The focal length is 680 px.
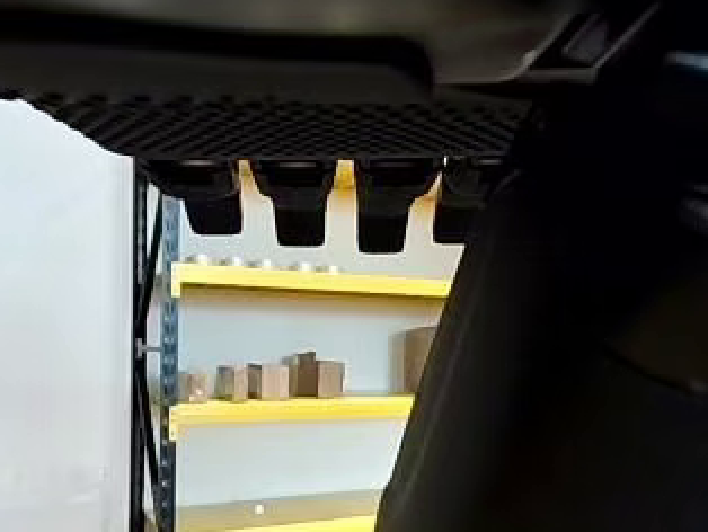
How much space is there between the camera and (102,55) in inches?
2.42

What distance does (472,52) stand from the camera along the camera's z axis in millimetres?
61

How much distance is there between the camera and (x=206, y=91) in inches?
2.65

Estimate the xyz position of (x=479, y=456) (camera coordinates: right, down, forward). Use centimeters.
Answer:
(1.2, 1.9, 6.7)

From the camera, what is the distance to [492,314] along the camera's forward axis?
0.07m

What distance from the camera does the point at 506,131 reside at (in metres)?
0.08

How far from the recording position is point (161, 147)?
3.40 inches

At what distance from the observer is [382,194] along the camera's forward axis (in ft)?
0.38

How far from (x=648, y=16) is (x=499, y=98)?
14 mm

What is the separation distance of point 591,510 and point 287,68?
49 mm

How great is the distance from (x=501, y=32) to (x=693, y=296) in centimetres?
2.7

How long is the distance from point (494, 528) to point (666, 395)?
2.1 centimetres

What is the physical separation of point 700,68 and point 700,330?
0.071 feet

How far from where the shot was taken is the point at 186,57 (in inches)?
2.44

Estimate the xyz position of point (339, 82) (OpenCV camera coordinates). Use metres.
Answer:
(-0.002, -0.017, 0.065)

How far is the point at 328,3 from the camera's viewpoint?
2.28 inches

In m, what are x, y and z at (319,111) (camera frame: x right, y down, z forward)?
(-0.004, -0.017, 0.075)
